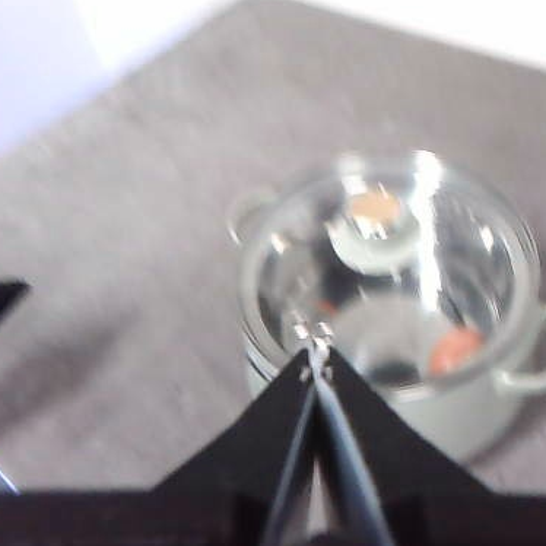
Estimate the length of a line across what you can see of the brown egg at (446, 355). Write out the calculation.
Actual size ≈ 4.9 cm
Edges: (429, 370), (476, 330)
Apparent size = sqrt((476 - 429)^2 + (370 - 330)^2) = 62 px
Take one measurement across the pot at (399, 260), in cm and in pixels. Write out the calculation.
Actual size ≈ 22.2 cm
Edges: (243, 327), (538, 290)
Apparent size = sqrt((538 - 243)^2 + (327 - 290)^2) = 297 px
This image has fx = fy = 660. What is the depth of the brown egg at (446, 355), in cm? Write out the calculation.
Depth = focal length * actual size / apparent size = 660 * 4.9 / 62 = 52.2 cm
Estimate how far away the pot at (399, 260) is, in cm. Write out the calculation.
Depth = focal length * actual size / apparent size = 660 * 22.2 / 297 = 49.3 cm
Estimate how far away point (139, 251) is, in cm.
75.3
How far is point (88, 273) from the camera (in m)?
0.739
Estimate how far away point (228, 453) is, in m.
0.087
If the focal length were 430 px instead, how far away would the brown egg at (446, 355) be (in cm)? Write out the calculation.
Depth = focal length * actual size / apparent size = 430 * 4.9 / 62 = 34.0 cm
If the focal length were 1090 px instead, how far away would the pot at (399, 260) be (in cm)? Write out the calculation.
Depth = focal length * actual size / apparent size = 1090 * 22.2 / 297 = 81.5 cm
